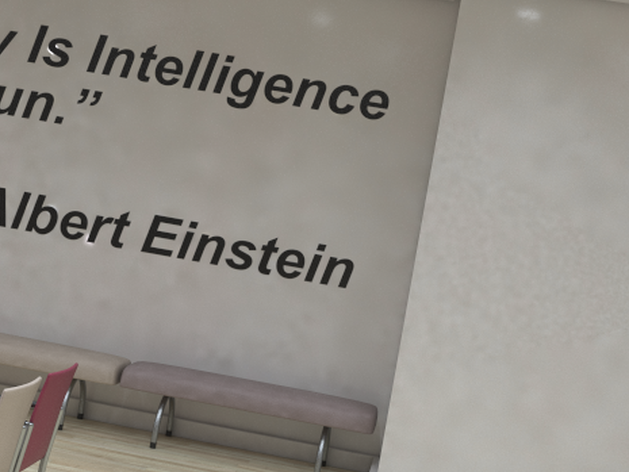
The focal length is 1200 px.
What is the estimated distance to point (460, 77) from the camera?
7.90 m

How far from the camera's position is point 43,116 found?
9.09m

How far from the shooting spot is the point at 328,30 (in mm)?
8848

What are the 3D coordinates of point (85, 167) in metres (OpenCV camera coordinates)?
(-1.72, -0.52, 9.06)

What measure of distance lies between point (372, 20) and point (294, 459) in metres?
3.28

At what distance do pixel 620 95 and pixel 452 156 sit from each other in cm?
115

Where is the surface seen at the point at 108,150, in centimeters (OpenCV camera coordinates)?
(-154, -64, 903)

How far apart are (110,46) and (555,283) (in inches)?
148

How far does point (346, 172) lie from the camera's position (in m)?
8.84

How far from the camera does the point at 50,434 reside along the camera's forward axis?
6.03 metres

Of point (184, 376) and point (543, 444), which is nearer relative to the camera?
point (543, 444)

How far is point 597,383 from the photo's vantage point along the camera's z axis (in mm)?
7835

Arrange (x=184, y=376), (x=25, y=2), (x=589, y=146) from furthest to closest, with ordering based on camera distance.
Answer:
(x=25, y=2) → (x=184, y=376) → (x=589, y=146)

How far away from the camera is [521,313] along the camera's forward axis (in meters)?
7.88

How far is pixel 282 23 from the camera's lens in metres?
8.89

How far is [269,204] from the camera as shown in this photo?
8913 mm

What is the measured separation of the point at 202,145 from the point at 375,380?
2.17 m

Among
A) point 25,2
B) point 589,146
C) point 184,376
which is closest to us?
point 589,146

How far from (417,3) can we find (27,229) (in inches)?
133

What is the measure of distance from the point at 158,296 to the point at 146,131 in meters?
1.24

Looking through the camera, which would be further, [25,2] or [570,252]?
[25,2]

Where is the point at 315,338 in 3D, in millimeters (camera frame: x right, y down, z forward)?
(11, 762, 8881)

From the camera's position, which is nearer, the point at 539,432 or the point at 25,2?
the point at 539,432
